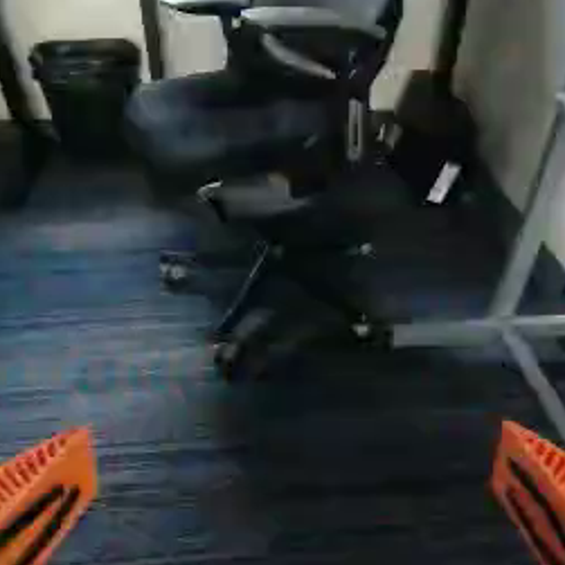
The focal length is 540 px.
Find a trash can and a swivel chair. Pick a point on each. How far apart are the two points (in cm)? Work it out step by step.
Trash can: pixel (86, 91), depth ≈ 199.5 cm
Swivel chair: pixel (291, 68), depth ≈ 133.3 cm
Offset across the image ≈ 79.1 cm
Depth offset = 199.5 - 133.3 = 66.2 cm
Total distance = √(offset across the image² + depth offset²) = √(79.1² + 66.2²) = 103.1 cm
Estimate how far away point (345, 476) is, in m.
1.106
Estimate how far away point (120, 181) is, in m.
2.039
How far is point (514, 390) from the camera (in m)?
1.280
